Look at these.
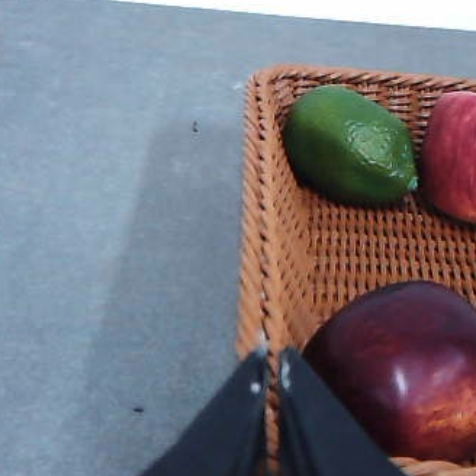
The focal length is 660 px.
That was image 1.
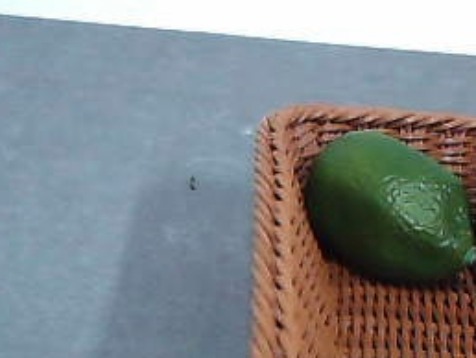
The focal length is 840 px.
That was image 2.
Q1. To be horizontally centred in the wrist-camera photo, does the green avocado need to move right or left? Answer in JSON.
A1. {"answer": "left"}

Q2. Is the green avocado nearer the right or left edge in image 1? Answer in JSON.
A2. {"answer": "right"}

